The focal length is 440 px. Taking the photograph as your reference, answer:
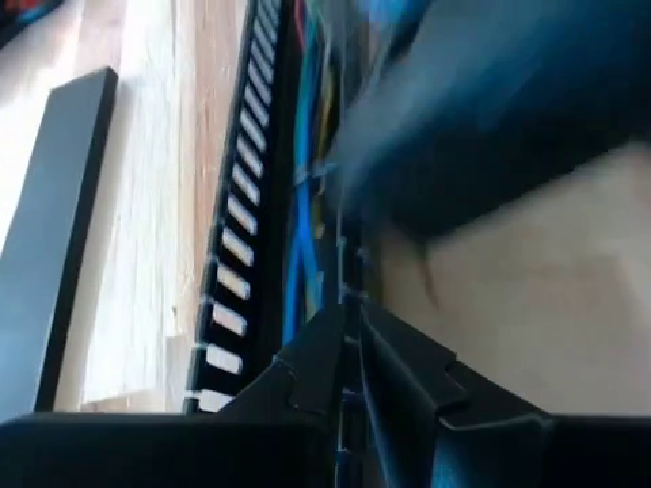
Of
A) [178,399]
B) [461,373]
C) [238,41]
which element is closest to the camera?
[461,373]

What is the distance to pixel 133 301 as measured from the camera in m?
0.196

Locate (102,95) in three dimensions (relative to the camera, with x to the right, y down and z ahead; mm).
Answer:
(-138, -92, 265)

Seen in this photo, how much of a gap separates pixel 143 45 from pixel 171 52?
3.1cm

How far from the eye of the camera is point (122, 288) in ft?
0.661

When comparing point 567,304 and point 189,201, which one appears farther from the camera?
point 189,201

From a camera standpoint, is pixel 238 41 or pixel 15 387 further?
pixel 238 41

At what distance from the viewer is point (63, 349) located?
0.199 meters

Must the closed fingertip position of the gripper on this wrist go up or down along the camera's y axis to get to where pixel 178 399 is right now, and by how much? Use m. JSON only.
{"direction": "down", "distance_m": 0.040}

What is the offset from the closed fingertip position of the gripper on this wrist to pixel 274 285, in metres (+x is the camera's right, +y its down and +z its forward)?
(-0.026, -0.003, 0.065)

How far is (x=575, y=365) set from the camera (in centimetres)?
13.5

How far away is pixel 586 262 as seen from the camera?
147mm

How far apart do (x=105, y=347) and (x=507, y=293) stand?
0.544 feet

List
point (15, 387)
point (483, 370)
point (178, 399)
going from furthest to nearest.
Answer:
point (15, 387) > point (178, 399) > point (483, 370)

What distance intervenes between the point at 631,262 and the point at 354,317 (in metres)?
0.102

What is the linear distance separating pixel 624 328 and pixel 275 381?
120 millimetres

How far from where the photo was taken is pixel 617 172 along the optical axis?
15.8 cm

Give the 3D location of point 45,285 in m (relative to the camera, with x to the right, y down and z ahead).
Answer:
(-0.138, 0.020, 0.209)

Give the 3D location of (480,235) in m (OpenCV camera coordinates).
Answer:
(0.056, -0.003, 0.162)

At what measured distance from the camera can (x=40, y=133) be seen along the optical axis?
0.883ft

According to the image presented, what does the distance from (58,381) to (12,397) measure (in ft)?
0.078

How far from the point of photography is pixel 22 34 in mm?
355

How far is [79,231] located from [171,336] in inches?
3.50

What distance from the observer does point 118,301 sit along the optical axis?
198 mm

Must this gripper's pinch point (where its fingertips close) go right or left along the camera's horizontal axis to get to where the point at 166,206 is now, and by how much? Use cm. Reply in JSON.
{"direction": "left", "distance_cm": 8.5}

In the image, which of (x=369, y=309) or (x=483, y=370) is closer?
(x=369, y=309)

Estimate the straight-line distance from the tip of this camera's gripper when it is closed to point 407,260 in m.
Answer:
0.063
